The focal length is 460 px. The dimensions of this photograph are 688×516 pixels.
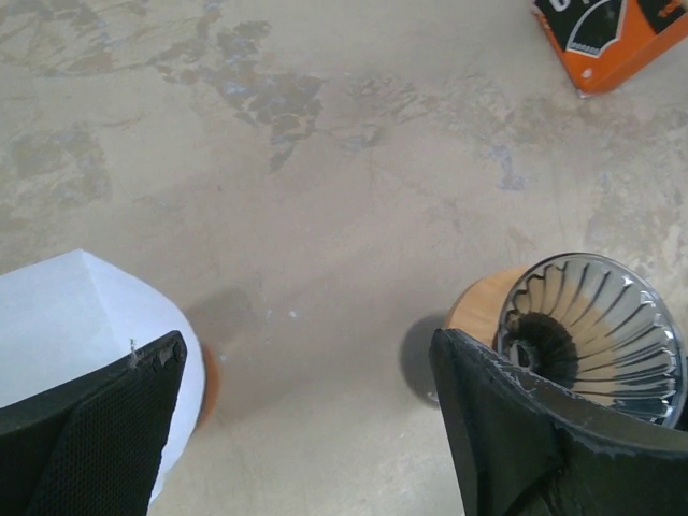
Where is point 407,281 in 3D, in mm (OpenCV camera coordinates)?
(61, 22, 443)

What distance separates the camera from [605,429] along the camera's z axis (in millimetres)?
76

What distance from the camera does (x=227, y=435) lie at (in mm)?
380

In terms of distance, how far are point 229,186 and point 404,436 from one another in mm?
279

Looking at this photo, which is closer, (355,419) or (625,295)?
(625,295)

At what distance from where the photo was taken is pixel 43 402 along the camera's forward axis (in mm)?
90

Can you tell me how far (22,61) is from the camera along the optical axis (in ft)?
1.418

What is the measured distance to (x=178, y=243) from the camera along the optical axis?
414mm

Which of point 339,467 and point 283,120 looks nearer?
point 339,467

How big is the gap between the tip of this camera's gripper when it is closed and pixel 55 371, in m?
0.122

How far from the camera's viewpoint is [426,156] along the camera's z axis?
48.3 cm

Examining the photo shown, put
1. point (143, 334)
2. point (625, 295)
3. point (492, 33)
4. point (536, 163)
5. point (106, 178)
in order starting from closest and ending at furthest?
point (143, 334) < point (625, 295) < point (106, 178) < point (536, 163) < point (492, 33)

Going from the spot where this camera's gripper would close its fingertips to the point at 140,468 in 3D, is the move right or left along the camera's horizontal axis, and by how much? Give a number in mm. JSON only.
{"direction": "left", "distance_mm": 42}

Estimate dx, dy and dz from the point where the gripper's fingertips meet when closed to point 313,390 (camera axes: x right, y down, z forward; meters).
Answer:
(-0.018, 0.089, 0.254)

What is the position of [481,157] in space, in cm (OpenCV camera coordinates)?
(14.6, -10.7, 49.4)

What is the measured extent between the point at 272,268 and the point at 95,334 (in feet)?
0.770

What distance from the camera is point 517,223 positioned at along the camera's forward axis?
0.482 m

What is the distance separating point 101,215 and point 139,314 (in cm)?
25.9

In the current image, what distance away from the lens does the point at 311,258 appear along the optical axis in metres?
0.432

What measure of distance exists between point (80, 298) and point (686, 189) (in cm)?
61.9

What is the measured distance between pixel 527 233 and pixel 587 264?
0.764 ft

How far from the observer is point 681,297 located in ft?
1.618

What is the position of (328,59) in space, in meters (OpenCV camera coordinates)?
(-0.017, -0.211, 0.493)

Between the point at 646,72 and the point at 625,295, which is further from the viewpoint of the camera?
the point at 646,72

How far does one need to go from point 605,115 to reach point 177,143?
47.9cm

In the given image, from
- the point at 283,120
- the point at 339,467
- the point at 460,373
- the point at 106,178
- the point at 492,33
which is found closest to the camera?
the point at 460,373

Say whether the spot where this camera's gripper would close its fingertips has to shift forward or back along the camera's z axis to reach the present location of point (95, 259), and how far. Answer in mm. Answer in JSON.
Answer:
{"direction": "forward", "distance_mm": 42}
